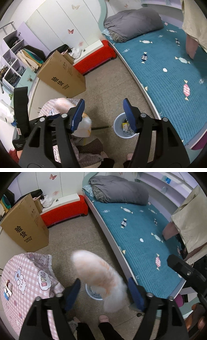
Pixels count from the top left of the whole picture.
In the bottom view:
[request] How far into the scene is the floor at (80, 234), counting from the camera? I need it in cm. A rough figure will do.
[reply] 113 centimeters.
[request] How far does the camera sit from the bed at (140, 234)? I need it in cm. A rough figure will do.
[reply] 70 centimeters.
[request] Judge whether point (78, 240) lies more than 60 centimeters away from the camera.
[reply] Yes.
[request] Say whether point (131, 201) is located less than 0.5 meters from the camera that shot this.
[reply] No.
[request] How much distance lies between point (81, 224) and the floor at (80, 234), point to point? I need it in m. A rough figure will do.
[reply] 0.21 meters.
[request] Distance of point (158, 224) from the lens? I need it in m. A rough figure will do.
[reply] 0.83 meters.
